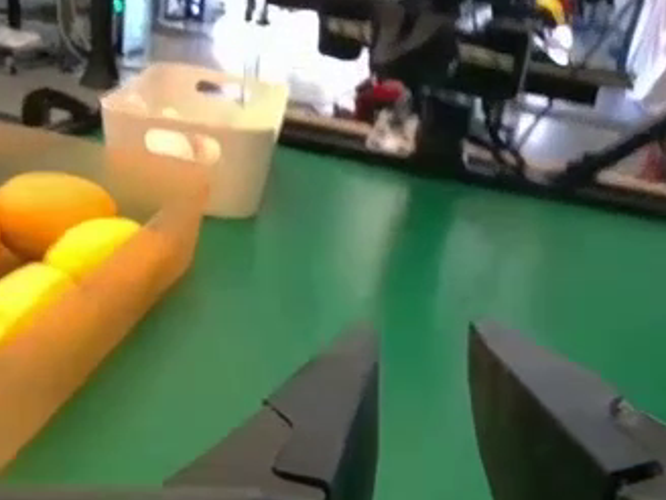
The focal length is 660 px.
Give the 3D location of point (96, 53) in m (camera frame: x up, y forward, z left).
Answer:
(1.253, 4.260, 1.506)

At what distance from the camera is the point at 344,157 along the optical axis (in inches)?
29.66

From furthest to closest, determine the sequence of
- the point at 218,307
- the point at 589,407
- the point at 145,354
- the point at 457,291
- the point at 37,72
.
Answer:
the point at 37,72 > the point at 457,291 > the point at 218,307 > the point at 145,354 > the point at 589,407

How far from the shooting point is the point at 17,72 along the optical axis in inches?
169.45

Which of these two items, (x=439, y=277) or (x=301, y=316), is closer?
(x=301, y=316)

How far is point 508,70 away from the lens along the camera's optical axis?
531 millimetres

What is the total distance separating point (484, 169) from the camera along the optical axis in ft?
2.426

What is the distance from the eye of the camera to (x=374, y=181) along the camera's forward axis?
69.6cm

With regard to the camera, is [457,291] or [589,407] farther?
[457,291]

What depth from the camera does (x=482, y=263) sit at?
0.549m

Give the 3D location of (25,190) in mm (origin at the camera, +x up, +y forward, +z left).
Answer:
(38, 422, 193)

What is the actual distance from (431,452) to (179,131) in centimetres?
31.8

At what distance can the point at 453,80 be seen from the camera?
0.555 metres

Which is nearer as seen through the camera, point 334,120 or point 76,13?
point 334,120

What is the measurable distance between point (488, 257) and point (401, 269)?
9.2cm

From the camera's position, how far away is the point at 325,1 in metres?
0.584

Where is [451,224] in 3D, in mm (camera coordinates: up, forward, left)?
(24, 617, -112)

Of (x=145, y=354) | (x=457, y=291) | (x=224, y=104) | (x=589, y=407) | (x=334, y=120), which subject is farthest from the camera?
(x=334, y=120)

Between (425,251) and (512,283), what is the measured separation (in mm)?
78

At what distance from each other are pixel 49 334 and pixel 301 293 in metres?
0.197

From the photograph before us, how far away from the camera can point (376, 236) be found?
56.7 cm

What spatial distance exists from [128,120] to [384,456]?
33.5 centimetres
